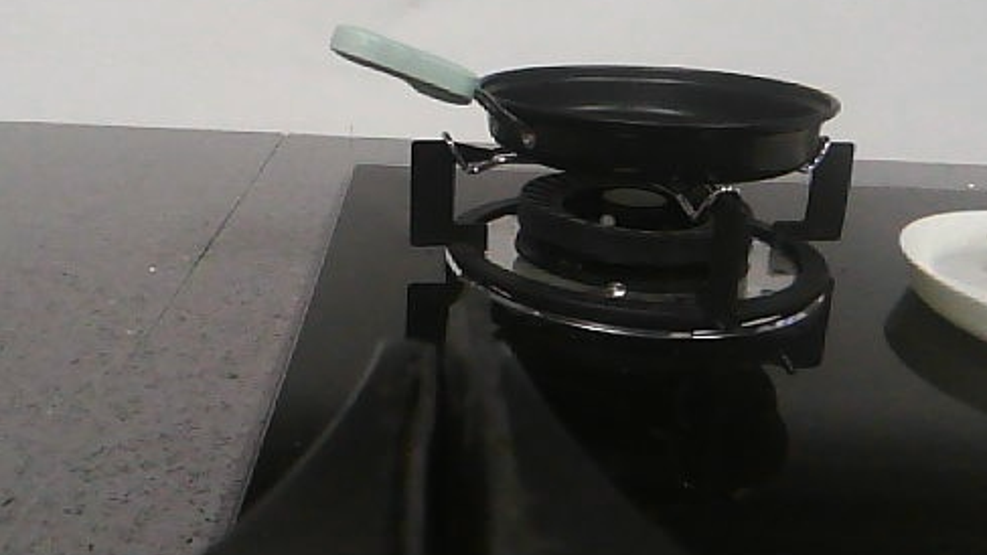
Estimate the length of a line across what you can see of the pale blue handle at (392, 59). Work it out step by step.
True span ≈ 6.3 cm
Edges: (332, 35), (475, 93)
Apparent span = √((475 − 332)² + (93 − 35)²) = 154 px
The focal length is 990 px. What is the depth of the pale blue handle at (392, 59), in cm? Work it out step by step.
Depth = focal length × true span / apparent span = 990 × 6.3 / 154 = 40.5 cm
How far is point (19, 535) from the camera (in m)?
0.275
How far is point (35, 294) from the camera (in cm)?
43.6
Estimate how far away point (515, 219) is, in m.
0.502
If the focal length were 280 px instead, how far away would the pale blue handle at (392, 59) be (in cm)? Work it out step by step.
Depth = focal length × true span / apparent span = 280 × 6.3 / 154 = 11.5 cm
